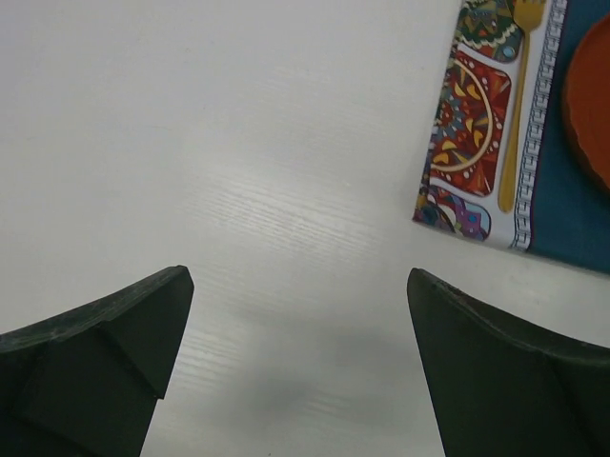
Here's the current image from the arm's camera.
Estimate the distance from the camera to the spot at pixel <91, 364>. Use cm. around 8.4cm
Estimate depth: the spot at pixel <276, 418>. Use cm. around 25.6cm
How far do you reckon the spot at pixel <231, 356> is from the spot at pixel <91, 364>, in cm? around 18.5cm
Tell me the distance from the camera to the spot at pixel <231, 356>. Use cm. around 26.0cm
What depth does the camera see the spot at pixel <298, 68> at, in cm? around 28.8cm
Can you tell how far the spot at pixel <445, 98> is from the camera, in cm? around 28.1cm
